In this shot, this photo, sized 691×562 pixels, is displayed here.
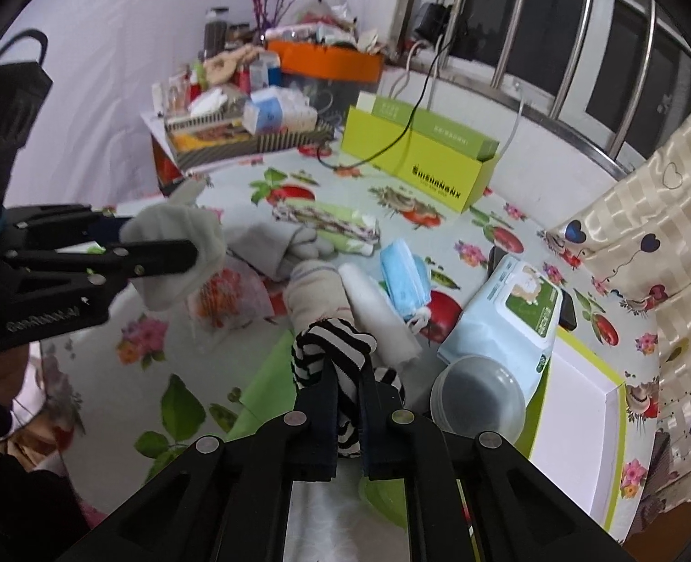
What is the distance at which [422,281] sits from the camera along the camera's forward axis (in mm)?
257

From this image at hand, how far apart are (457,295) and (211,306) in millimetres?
248

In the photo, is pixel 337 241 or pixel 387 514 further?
pixel 337 241

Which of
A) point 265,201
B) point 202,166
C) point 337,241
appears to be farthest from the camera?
point 202,166

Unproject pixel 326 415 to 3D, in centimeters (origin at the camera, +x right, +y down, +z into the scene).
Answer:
(-0.6, 4.1, 7.9)

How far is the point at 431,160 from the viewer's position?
16.47 inches

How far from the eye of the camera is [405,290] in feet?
0.839

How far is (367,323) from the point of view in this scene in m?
0.219

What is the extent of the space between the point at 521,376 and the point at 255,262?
24.8 centimetres

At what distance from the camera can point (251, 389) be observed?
0.183 m

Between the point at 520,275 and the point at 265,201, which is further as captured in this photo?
the point at 265,201

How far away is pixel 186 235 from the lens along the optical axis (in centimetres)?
13.6

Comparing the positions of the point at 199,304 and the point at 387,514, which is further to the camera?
the point at 199,304

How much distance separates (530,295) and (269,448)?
24.8 cm

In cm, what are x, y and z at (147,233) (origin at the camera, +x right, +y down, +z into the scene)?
(-10.7, -2.6, 12.4)

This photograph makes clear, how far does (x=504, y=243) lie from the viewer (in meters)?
0.406

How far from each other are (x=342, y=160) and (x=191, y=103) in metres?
0.474

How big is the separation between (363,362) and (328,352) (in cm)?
1.5

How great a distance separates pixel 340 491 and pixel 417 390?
0.102 m

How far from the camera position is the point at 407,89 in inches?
22.19

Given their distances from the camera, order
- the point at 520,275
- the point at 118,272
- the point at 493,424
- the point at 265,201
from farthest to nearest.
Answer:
1. the point at 265,201
2. the point at 520,275
3. the point at 493,424
4. the point at 118,272

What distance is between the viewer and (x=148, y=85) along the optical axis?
0.642 m

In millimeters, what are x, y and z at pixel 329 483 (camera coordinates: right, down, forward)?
(-11, 134, 153)
